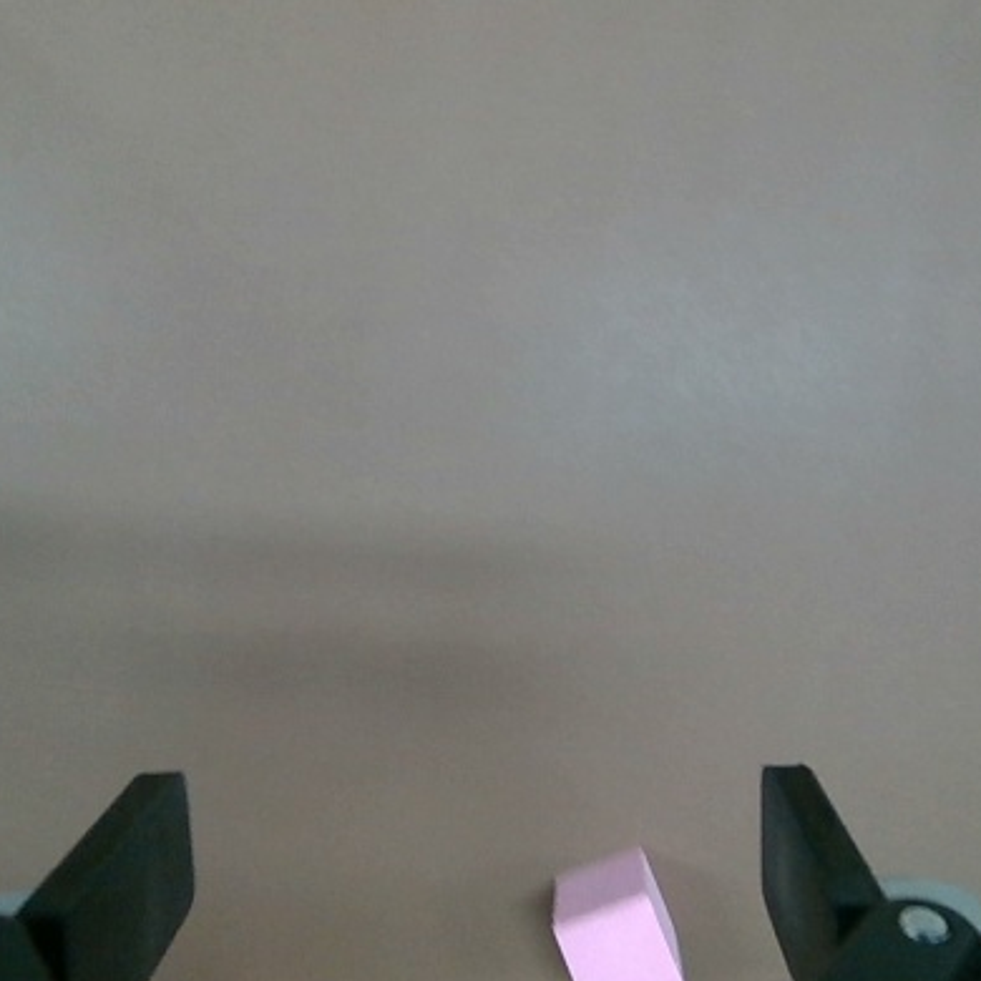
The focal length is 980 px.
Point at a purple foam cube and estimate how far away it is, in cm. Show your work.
Location: (612, 919)
Opposite edges: (565, 955), (669, 919)
Size in pixels = √((669 − 565)² + (955 − 919)²) = 110 px
Actual size ≈ 6.4 cm
Depth = focal length × actual size ÷ size in pixels = 980 × 6.4 ÷ 110 = 57.0 cm
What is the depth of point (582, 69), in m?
0.62
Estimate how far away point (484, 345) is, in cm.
62.4
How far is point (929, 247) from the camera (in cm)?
61.4
